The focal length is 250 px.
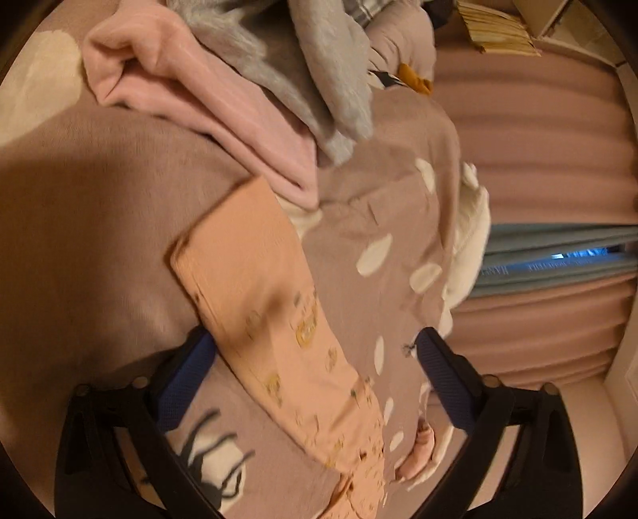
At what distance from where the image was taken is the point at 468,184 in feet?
1.622

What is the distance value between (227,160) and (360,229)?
0.187m

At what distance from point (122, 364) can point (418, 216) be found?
402 millimetres

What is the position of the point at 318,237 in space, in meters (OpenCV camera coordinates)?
(-0.002, -0.020, 0.214)

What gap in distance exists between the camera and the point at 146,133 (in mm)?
71

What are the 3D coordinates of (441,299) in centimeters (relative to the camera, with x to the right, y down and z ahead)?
(30.0, 9.6, 54.4)

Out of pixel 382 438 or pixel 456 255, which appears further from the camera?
pixel 456 255

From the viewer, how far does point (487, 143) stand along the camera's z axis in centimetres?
90.0

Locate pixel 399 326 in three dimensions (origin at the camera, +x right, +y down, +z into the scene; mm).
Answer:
(167, 138, 483)

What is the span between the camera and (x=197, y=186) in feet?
0.326

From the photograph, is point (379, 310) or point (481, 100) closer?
point (379, 310)

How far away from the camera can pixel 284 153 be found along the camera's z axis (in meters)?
0.140

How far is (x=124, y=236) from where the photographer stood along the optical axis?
69mm

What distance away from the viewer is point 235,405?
0.382 feet

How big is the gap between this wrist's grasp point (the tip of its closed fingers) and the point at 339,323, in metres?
0.132

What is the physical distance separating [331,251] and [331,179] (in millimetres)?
74

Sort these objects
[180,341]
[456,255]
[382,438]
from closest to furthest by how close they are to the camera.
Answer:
1. [180,341]
2. [382,438]
3. [456,255]

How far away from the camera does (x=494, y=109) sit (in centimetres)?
81.2

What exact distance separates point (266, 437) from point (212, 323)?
0.097m

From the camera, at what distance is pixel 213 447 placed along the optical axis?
0.311 feet

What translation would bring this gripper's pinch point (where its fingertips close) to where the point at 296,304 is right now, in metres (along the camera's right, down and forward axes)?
(-0.017, -0.002, 0.053)

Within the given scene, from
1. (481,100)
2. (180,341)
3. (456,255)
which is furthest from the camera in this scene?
(481,100)

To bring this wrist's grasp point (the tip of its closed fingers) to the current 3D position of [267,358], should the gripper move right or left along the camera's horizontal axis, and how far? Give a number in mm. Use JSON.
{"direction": "left", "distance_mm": 34}

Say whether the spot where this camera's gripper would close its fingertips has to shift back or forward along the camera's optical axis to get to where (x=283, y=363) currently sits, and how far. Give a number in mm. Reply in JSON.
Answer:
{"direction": "forward", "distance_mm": 32}

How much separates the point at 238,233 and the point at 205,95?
74 millimetres

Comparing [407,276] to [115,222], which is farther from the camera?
[407,276]

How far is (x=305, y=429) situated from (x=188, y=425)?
0.410 feet
